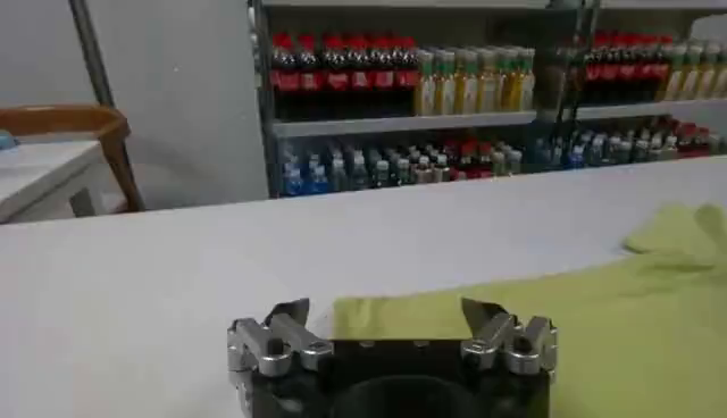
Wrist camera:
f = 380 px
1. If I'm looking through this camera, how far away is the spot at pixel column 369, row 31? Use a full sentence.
The distance between the lens and the spot at pixel column 369, row 31 is 140.5 cm.
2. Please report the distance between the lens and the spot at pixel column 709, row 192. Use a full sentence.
The range from the camera to the spot at pixel column 709, row 192 is 47.1 cm.
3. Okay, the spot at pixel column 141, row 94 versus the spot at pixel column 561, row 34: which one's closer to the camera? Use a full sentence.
In the comparison between the spot at pixel column 141, row 94 and the spot at pixel column 561, row 34, the closer to the camera is the spot at pixel column 561, row 34.
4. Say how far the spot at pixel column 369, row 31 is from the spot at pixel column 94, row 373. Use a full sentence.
The vector from the spot at pixel column 369, row 31 to the spot at pixel column 94, row 373 has a length of 142.6 cm.
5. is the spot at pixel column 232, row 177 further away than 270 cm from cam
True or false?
False
